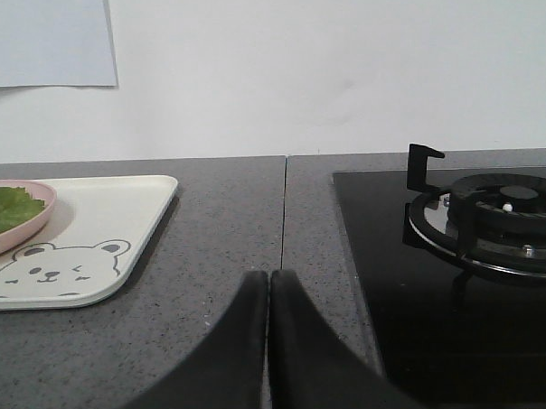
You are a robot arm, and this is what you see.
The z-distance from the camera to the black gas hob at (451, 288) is 33.2cm.
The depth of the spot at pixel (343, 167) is 61.7cm.
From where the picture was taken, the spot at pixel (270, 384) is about 10.7cm away.
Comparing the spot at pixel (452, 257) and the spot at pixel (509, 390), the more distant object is the spot at pixel (452, 257).
